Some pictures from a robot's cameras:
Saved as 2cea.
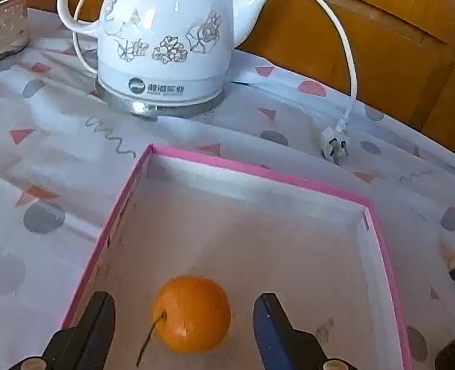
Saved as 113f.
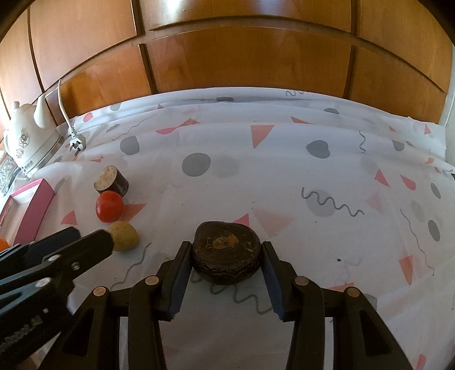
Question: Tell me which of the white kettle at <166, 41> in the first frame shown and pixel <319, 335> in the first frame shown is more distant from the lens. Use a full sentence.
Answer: Checking the white kettle at <166, 41> in the first frame shown against pixel <319, 335> in the first frame shown, the farther from the camera turns out to be the white kettle at <166, 41> in the first frame shown.

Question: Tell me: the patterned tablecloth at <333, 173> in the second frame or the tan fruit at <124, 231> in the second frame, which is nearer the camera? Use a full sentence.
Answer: Of the patterned tablecloth at <333, 173> in the second frame and the tan fruit at <124, 231> in the second frame, the shallower in depth is the tan fruit.

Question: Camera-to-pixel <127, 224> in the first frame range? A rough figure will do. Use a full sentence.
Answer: Pixel <127, 224> in the first frame has a depth from the camera of 23cm.

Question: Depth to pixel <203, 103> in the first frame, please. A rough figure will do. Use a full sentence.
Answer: Relative to the camera, pixel <203, 103> in the first frame sits at a depth of 37cm.

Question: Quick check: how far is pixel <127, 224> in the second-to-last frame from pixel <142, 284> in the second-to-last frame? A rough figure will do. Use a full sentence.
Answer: The vector from pixel <127, 224> in the second-to-last frame to pixel <142, 284> in the second-to-last frame has a length of 5cm.

